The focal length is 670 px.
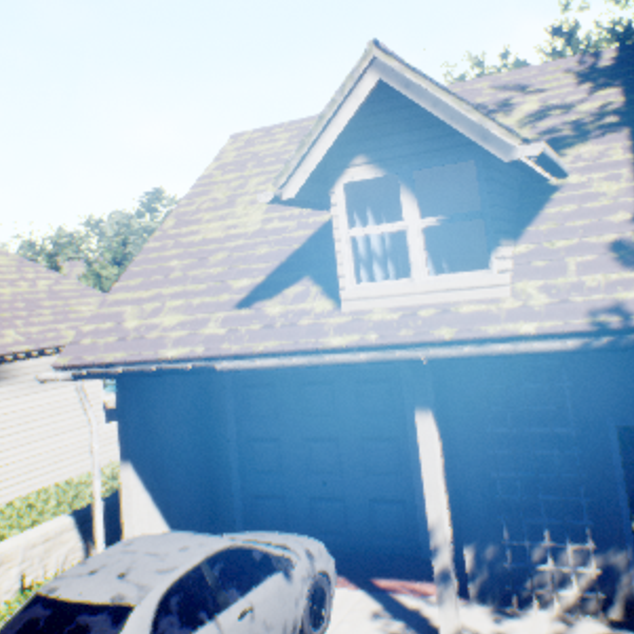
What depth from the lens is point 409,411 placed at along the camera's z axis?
1088 centimetres

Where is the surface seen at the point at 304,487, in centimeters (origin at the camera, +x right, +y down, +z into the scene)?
(-19, 269, 1191)

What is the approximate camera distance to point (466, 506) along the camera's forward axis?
367 inches

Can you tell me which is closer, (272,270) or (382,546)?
(272,270)

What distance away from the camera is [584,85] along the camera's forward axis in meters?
10.7

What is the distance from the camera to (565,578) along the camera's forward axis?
883 cm

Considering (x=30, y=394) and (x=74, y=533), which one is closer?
(x=74, y=533)

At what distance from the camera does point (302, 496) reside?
11938 mm

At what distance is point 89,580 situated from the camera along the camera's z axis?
7.18 m

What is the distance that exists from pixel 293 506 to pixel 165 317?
13.2 feet

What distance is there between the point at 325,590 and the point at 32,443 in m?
11.2

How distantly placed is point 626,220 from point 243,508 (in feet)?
26.3

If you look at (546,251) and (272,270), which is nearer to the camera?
(546,251)

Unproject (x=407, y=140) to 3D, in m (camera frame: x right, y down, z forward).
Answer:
(1.14, -2.23, 8.12)

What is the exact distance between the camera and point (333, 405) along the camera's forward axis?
37.8 feet

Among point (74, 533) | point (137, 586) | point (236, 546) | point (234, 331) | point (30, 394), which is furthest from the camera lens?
point (30, 394)

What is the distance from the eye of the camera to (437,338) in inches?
304

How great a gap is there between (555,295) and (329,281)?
3.09m

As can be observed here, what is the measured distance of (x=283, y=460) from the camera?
12049 millimetres

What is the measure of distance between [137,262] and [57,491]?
782 centimetres

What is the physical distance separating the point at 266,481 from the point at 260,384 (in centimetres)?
161

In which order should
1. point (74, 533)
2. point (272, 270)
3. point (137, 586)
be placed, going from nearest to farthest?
point (137, 586) < point (272, 270) < point (74, 533)

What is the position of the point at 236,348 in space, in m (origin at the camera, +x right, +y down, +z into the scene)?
(-1.02, 0.33, 9.00)
